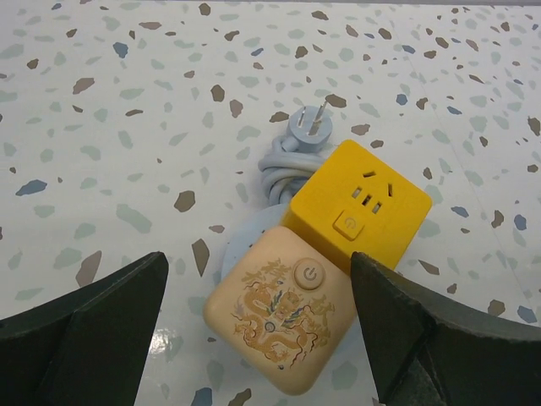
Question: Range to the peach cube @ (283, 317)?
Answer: ~13.8 centimeters

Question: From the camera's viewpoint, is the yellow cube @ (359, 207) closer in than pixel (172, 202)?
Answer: Yes

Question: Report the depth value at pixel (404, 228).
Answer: ~16.4 centimeters

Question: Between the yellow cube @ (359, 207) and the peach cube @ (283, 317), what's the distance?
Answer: ~6.6 centimeters

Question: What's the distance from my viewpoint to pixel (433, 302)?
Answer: ~8.9 centimeters

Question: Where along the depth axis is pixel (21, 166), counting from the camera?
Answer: ~24.4 centimeters

